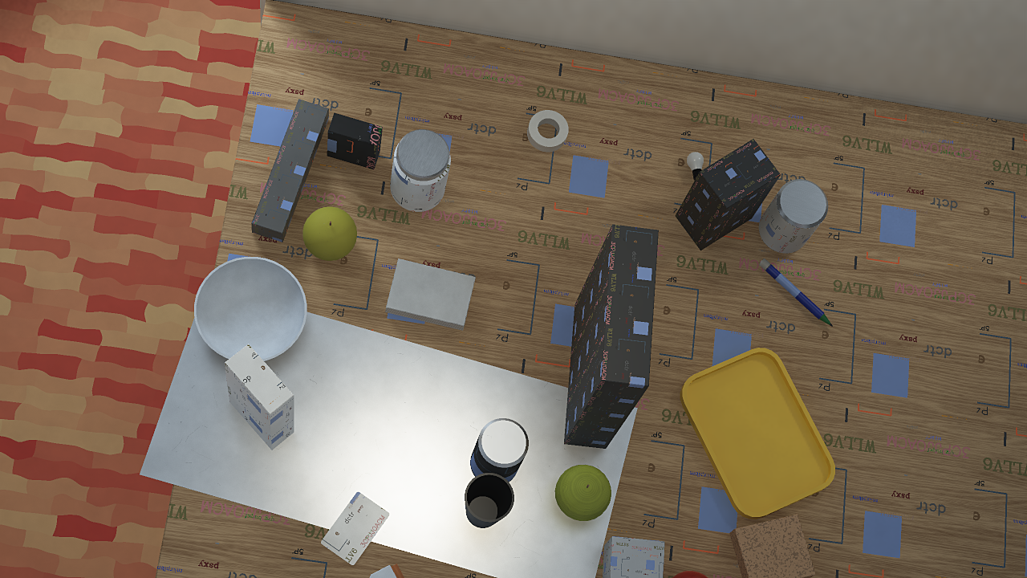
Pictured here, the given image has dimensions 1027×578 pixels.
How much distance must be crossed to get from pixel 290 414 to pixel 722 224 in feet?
2.16

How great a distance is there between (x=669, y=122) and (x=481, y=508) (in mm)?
647

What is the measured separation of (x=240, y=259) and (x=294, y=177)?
144 mm

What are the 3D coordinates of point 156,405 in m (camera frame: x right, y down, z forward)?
(-0.633, 0.205, 3.121)

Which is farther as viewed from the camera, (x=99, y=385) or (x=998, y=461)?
(x=99, y=385)

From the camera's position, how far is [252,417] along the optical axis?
7.605 feet

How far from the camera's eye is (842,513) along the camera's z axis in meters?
2.43

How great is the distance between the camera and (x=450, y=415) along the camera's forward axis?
7.917 feet

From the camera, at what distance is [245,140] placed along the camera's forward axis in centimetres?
251.1

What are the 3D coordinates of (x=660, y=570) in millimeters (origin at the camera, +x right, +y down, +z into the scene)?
(193, 369, 2311)

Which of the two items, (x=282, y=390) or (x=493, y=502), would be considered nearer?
(x=282, y=390)

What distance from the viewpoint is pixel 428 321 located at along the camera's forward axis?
244.9cm

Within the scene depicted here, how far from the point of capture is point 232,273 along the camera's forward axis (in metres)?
2.42

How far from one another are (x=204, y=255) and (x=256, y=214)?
2.668ft

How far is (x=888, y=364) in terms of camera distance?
2.51 meters

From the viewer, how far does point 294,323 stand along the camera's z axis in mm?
2410

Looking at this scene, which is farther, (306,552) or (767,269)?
(767,269)
